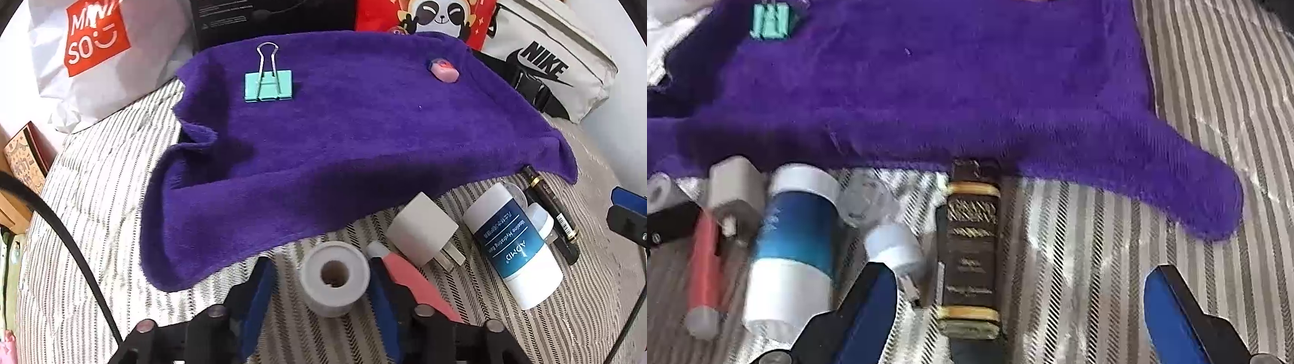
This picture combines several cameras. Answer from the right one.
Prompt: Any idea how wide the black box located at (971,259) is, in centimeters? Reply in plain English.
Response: The black box located at (971,259) is approximately 2.1 cm in width.

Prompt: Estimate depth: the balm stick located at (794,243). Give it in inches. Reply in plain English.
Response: The range from the camera to the balm stick located at (794,243) is 6.7 in.

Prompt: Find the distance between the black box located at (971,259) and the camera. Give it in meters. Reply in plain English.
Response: The black box located at (971,259) appears at a camera distance of 0.172 m.

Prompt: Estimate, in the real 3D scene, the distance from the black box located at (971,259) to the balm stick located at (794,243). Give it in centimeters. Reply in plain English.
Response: Taking depth into account, the black box located at (971,259) and the balm stick located at (794,243) are 7.4 cm apart.

